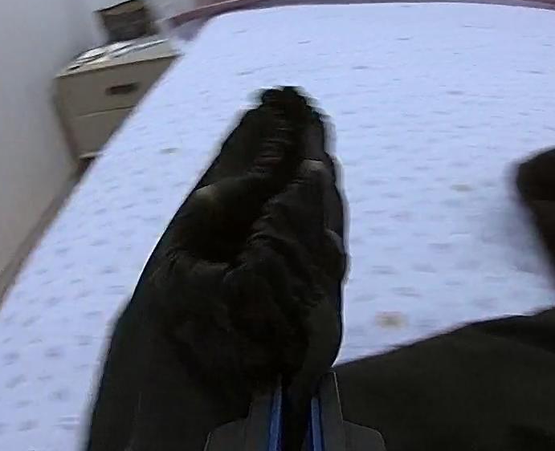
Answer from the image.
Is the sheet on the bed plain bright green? No, it's pale with small spots.
How far would I have to move to get from the bedside table at pixel (111, 92) to the spot at pixel (279, 23) in a straight line? A rough figure will do. Roughly 701 millimeters
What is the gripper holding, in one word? Fabric
Determine the distance from the spot at pixel (95, 197) to the bed at pixel (432, 68). A rough figure will do. Roughly 668 millimeters
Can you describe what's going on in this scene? A gripper is lifting dark, crumpled fabric above a bed covered with a pale, spotted sheet. More dark fabric lies at the right, and a small cabinet with a drawer stands beside the bed in the upper left. The picture is rather blurry.
